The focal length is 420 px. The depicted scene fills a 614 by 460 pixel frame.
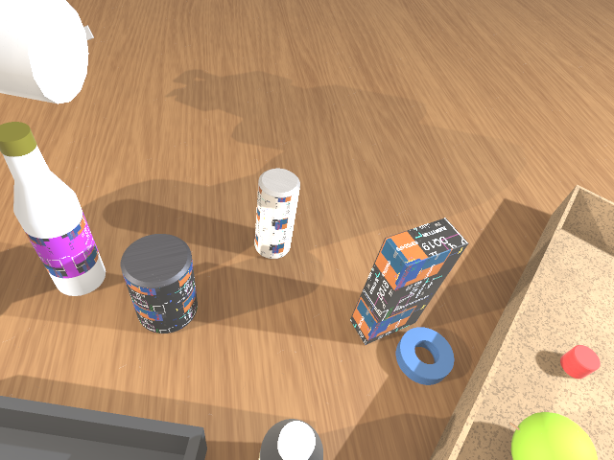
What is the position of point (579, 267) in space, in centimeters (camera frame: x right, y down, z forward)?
(44.3, 6.1, 67.6)

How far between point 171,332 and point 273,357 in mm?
129

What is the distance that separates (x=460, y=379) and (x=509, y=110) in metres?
0.72

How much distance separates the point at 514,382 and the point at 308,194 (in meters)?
0.41

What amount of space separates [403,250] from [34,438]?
1.370ft

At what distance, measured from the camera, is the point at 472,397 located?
0.45 metres

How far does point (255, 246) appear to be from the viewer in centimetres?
61.0

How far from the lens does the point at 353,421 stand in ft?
1.56

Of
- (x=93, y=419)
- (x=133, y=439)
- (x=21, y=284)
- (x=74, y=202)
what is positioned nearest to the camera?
(x=93, y=419)

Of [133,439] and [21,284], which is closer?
[133,439]

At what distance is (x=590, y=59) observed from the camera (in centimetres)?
125.2

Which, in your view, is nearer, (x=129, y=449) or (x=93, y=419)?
(x=93, y=419)

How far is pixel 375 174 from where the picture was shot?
2.515 ft

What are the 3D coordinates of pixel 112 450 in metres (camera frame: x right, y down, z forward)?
(-0.197, 0.224, 0.422)

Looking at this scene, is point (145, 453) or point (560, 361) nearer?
point (145, 453)

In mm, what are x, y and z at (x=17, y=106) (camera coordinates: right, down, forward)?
(-526, -224, 759)

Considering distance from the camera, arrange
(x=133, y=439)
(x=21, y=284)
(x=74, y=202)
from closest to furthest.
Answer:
(x=133, y=439) → (x=74, y=202) → (x=21, y=284)

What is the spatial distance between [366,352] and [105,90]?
707 mm

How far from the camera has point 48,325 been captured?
0.50 m

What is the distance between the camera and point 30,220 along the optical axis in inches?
16.74

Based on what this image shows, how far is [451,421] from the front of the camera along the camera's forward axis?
0.48m

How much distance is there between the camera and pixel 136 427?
0.37m

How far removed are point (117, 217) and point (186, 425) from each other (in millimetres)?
358
